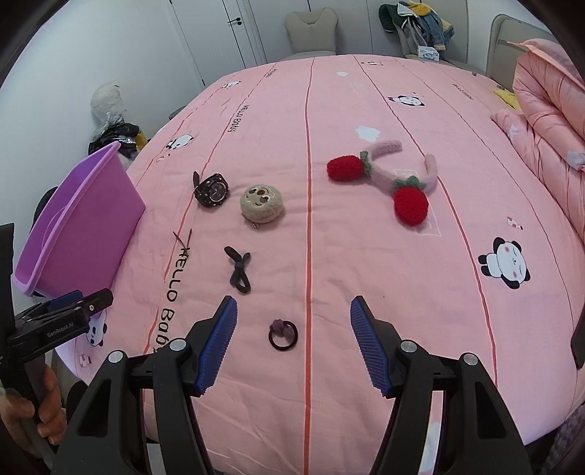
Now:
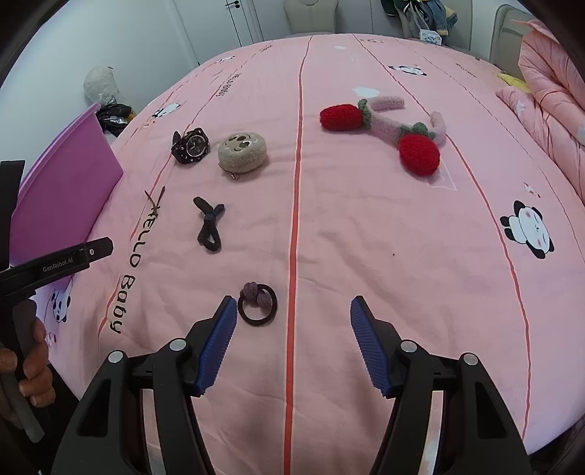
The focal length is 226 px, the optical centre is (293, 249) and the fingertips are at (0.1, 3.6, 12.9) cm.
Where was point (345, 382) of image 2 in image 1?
[351, 389]
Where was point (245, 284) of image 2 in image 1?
[273, 321]
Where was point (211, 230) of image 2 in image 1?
[241, 275]
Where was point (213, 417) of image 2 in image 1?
[250, 418]
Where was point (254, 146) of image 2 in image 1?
[272, 201]
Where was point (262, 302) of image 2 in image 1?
[287, 333]
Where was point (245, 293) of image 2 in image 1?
[274, 327]
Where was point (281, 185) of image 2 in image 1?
[296, 237]
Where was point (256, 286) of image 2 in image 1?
[282, 322]
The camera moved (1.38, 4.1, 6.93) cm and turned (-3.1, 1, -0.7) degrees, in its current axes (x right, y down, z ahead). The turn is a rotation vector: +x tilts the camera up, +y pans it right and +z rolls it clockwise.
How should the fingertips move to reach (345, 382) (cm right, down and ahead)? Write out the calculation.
Match in image 1: (351, 389)
Lens distortion: too large to triangulate
Depth by eye ≈ 15.1 cm
Right of the camera ≈ 4.0 cm
Down from the camera ≈ 10.4 cm
Offset = (right, down, depth) − fingertips = (4.0, 10.4, 15.1) − (0.1, 3.6, 12.9) = (3.9, 6.8, 2.2) cm
Between the fingers? no
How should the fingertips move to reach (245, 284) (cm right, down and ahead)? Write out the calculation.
Match in image 1: (273, 321)
Lens distortion: small
Corrected for the turn = (273, 321) rotated by (3.1, -1, 0.7) degrees = (269, 308)
Disparity in x = 269 − 245 = 24 px
Pixels from centre = 269 − 293 = -24 px
Depth = (focal length × move right − pixels from centre × move ahead) ÷ disparity = (226 × 1.38 − (-24) × 6.93) ÷ 24 = (311.88 − (-166.32)) ÷ 24 = 478.2 ÷ 24 = 19.9 cm
Right of the camera ≈ -4.4 cm
Down from the camera ≈ 3.2 cm
Offset = (right, down, depth) − fingertips = (-4.4, 3.2, 19.9) − (0.1, 3.6, 12.9) = (-4.5, -0.4, 7.0) cm
Between the fingers? no
